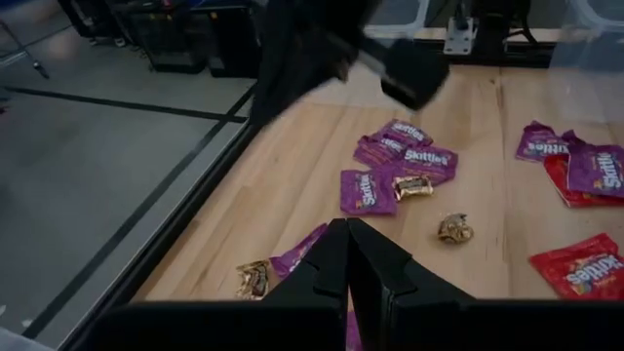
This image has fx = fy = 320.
Of the red packet @ x=581, y=268 or the topmost purple packet @ x=400, y=131, which would a left-moving sweep hit last?
Answer: the topmost purple packet
Rotate the picture 270 degrees clockwise. Does the purple candy packet @ x=285, y=262 end up above or below the red packet @ x=581, y=268?
Answer: below
Should the gripper head right in the camera's view if it wants to get sideways closer to the purple candy packet @ x=285, y=262?
Answer: no
If the next step is backing off from the topmost purple packet @ x=400, y=131, which way, left or right in the camera image, should the gripper head?
Answer: left
Sorting objects by depth in ascending order, with depth measured from the camera, which comes last, the topmost purple packet @ x=400, y=131 or the red packet @ x=581, y=268?
Answer: the topmost purple packet
If this photo were rotated 180 degrees, which would then sit nearer the bottom edge, the topmost purple packet @ x=400, y=131 or the purple candy packet @ x=285, y=262?
Answer: the topmost purple packet
